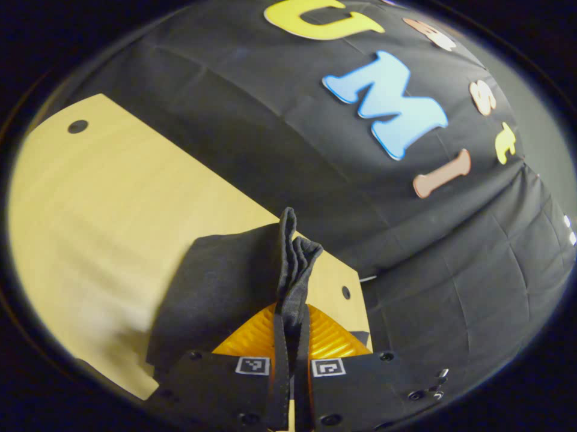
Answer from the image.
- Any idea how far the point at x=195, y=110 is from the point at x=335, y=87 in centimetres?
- 40.9 centimetres
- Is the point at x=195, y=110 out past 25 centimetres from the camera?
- yes
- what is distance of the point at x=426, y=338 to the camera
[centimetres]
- 58.9 centimetres
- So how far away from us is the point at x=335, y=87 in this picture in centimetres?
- 41.8 centimetres
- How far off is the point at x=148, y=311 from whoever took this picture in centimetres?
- 16.6 centimetres
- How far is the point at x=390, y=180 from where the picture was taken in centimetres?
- 62.0 centimetres
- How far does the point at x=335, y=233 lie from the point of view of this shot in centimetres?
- 78.6 centimetres
